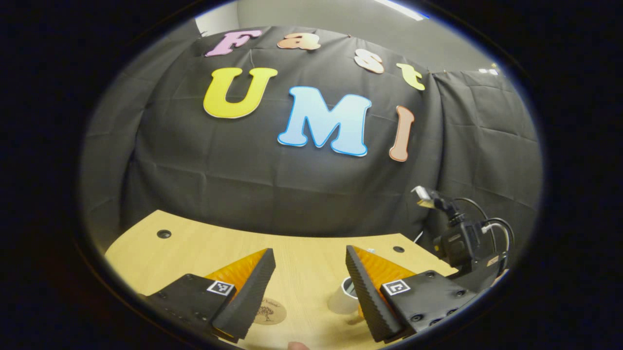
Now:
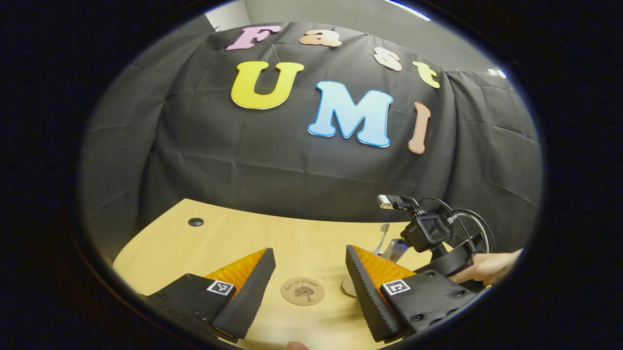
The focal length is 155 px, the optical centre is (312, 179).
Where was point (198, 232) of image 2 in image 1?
[165, 244]
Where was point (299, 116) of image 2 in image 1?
[270, 125]
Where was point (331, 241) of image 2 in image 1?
[302, 258]
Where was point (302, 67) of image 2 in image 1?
[275, 72]
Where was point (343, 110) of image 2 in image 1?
[317, 117]
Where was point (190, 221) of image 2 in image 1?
[159, 233]
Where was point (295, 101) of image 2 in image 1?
[267, 108]
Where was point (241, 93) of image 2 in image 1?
[213, 101]
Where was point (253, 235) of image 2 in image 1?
[217, 250]
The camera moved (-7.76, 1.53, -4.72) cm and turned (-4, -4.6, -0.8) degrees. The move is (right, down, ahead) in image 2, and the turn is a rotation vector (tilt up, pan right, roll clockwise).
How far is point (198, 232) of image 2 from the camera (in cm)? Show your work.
Match in image 1: (165, 244)
Lens distortion: too large to triangulate
Estimated depth: about 38.5 cm
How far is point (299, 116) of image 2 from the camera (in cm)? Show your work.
Match in image 1: (270, 125)
Lens distortion: too large to triangulate
Estimated depth: about 69.1 cm
